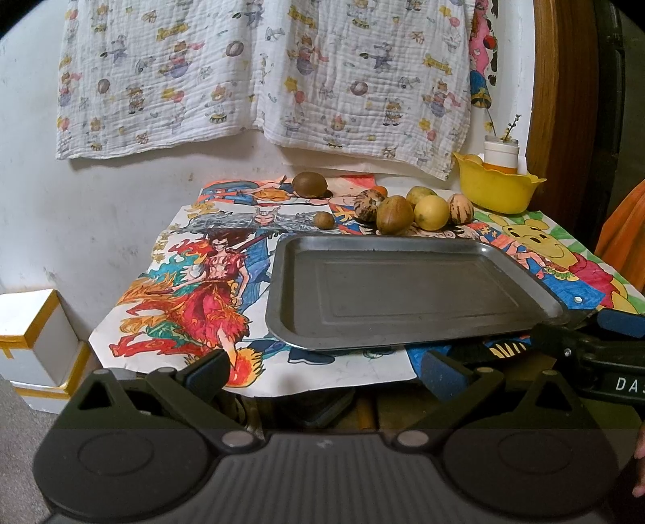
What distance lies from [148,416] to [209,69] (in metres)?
0.620

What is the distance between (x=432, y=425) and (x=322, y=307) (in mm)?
208

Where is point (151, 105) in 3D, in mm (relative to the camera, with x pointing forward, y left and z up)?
(469, 366, 365)

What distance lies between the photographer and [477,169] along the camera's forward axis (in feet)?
1.713

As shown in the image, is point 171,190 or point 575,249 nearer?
point 575,249

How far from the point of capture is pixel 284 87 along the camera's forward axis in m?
0.459

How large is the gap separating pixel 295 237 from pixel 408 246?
14.7cm

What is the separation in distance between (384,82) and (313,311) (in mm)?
525

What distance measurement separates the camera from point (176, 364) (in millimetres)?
180

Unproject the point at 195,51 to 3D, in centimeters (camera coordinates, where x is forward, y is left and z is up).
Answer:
(42.7, 26.4, 46.1)

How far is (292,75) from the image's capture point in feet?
1.488

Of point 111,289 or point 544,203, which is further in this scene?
point 111,289

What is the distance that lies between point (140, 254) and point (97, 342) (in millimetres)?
571

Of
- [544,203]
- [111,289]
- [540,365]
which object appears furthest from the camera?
[111,289]

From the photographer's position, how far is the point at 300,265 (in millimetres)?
329

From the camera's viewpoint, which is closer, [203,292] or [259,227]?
[203,292]

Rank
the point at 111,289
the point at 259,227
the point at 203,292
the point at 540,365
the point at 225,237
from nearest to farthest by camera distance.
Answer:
the point at 540,365 → the point at 203,292 → the point at 225,237 → the point at 259,227 → the point at 111,289

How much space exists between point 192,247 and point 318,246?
15.7cm

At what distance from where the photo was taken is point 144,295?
0.842 ft

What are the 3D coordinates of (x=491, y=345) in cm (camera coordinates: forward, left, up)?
(22.5, -14.2, -5.7)

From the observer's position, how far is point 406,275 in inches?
12.85

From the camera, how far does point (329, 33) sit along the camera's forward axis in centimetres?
44.4

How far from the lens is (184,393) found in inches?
3.03
